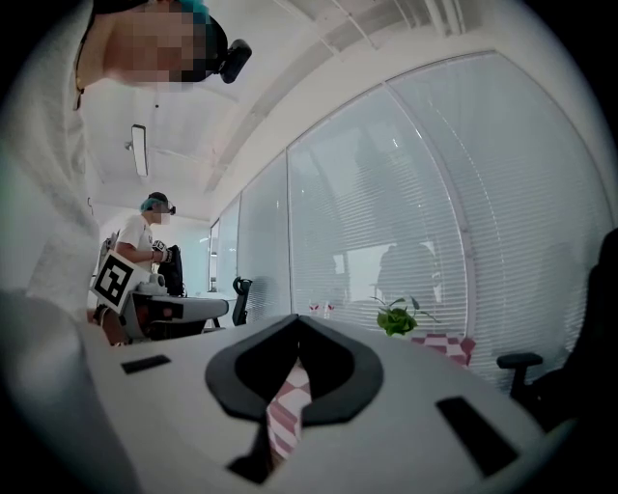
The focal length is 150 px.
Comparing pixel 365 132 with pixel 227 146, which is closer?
pixel 365 132

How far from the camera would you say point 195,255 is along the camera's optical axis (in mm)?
2988

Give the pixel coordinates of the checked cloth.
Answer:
(287, 406)

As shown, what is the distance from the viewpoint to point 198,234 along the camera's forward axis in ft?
10.23

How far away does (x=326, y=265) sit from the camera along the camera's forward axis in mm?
920

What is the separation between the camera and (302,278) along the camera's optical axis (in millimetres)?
1048

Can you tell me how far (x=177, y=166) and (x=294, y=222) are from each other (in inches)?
131.36

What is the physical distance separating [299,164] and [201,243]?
319.7cm

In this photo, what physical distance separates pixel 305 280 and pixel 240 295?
29.28 inches

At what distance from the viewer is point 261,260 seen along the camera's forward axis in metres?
1.46

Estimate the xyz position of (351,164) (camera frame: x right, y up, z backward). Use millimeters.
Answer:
(312, 533, -852)

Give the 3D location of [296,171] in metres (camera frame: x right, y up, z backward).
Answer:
(-0.055, 0.666, -1.209)

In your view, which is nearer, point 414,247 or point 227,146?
point 414,247

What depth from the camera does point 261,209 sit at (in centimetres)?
156.2

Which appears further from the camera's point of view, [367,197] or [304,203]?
[304,203]

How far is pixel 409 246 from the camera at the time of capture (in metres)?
0.60

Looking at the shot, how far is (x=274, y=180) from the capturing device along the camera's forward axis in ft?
4.70

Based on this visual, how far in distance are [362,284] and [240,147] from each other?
9.928ft
